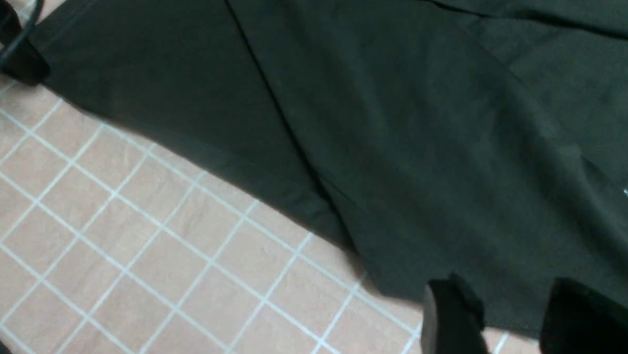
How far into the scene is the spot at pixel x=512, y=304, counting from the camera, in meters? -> about 0.313 m
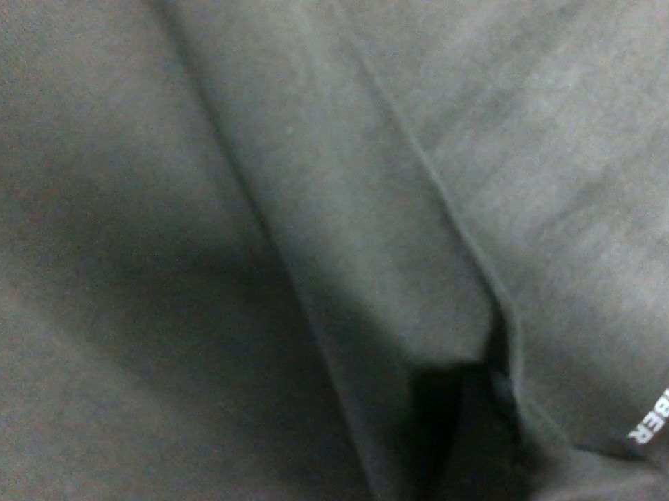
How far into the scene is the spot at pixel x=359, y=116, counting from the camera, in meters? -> about 0.108 m
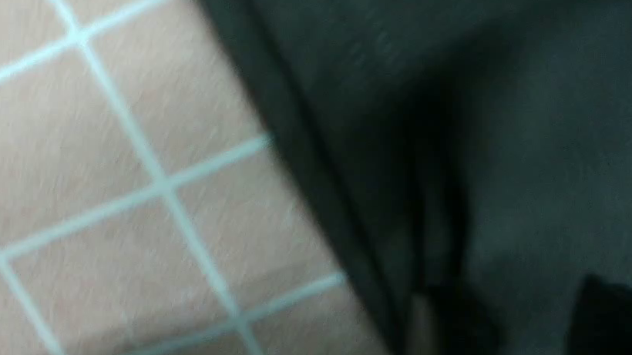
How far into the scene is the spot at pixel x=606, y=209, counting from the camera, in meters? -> about 0.166 m
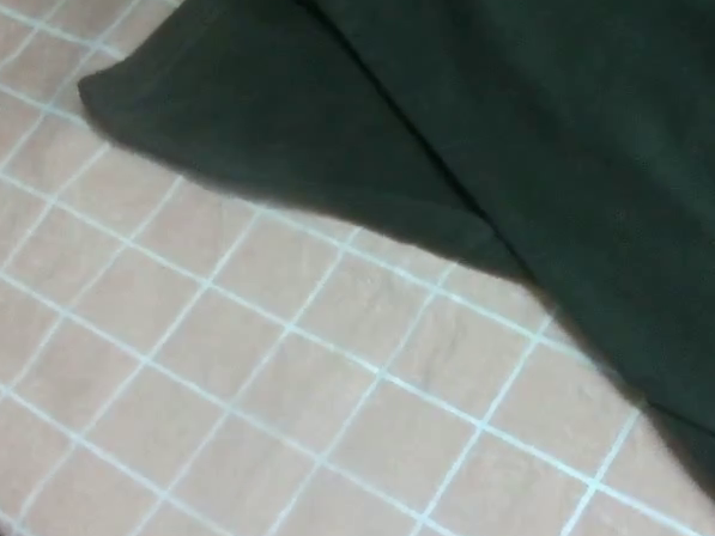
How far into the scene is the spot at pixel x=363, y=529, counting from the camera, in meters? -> about 0.390 m
